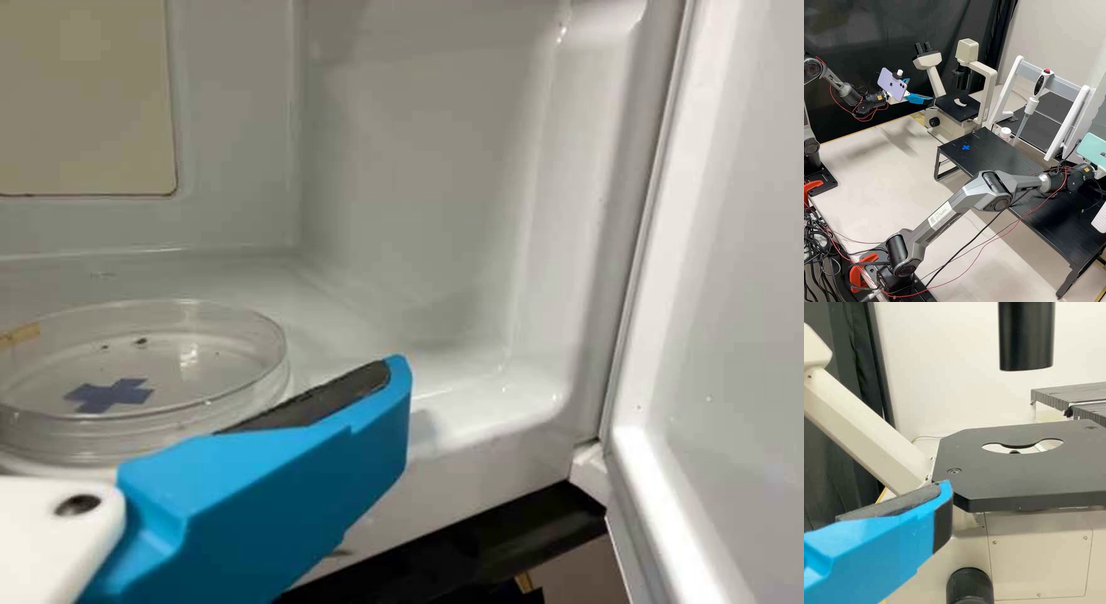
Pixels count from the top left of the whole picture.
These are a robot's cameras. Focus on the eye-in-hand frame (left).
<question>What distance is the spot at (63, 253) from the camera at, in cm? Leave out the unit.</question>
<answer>32.3</answer>
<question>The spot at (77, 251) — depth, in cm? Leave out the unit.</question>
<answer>32.6</answer>
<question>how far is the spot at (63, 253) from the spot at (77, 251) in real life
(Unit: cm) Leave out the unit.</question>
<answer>0.7</answer>
